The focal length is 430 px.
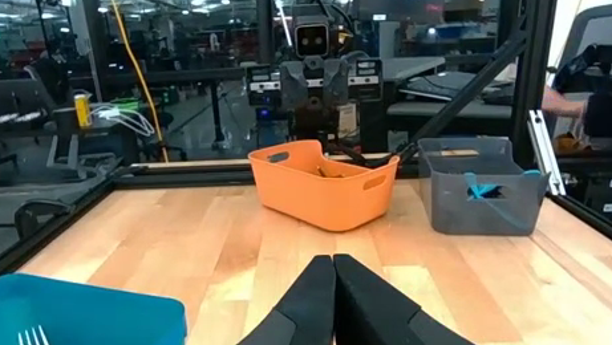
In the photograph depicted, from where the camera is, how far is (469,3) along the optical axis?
3394 millimetres

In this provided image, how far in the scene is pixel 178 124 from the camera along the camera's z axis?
3.706 m

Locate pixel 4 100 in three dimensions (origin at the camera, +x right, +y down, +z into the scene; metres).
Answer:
(-1.482, -0.356, 2.058)

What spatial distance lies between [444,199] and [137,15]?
3.514 metres

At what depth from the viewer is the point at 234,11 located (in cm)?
351.4

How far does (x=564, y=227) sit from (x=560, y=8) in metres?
0.389

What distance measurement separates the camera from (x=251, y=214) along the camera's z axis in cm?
63.3

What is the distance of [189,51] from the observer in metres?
3.547

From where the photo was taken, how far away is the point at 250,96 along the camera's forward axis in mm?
587

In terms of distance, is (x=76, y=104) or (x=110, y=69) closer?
(x=76, y=104)

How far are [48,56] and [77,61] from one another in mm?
257

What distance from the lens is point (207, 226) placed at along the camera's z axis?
1.951 feet

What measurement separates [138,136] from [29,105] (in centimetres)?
53.6

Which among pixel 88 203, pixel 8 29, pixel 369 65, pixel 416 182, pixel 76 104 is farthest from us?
pixel 8 29

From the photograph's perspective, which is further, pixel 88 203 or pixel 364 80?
pixel 88 203

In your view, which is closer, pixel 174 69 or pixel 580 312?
pixel 580 312

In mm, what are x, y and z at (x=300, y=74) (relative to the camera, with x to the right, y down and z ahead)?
(-8, -124, 555)

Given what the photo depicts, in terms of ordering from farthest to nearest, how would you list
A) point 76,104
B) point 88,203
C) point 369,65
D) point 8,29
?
point 8,29 > point 76,104 > point 88,203 > point 369,65

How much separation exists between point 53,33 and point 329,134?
344.4cm

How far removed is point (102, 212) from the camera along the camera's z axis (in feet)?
2.154

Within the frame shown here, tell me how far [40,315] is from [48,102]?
7.047 feet

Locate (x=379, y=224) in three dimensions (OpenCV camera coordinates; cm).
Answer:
(9.7, 7.1, 58.0)

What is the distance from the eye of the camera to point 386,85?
3.551ft
